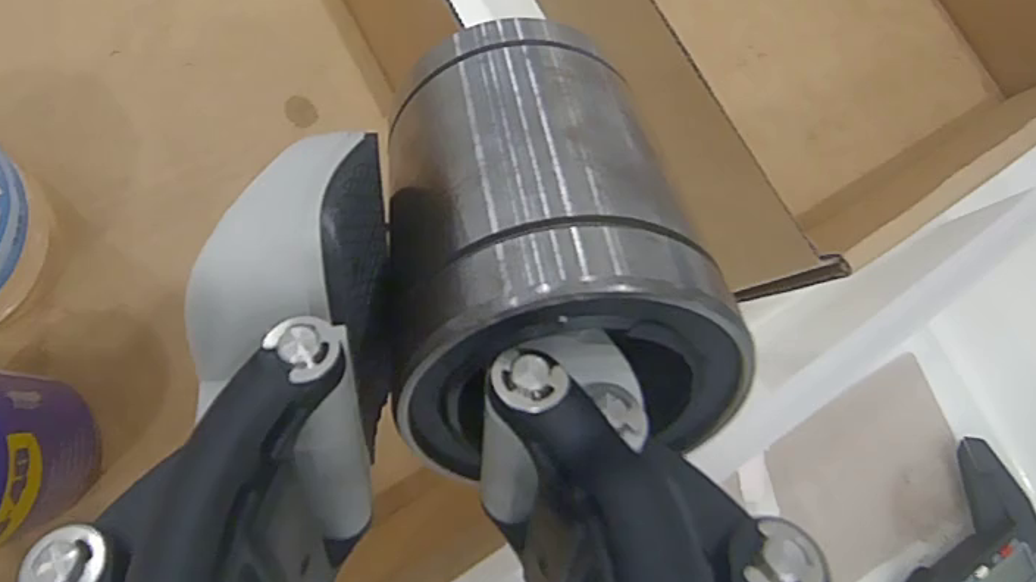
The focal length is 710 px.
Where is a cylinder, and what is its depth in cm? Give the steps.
Location: (538, 213)
Edge pixels: (393, 262), (689, 222)
Span in the image = √((689 − 393)² + (262 − 222)²) = 299 px
True span ≈ 4.8 cm
Distance = focal length × true span / span in the image = 710 × 4.8 / 299 = 11.4 cm
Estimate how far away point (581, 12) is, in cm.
26.3
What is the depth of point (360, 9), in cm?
25.8
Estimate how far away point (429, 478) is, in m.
0.226
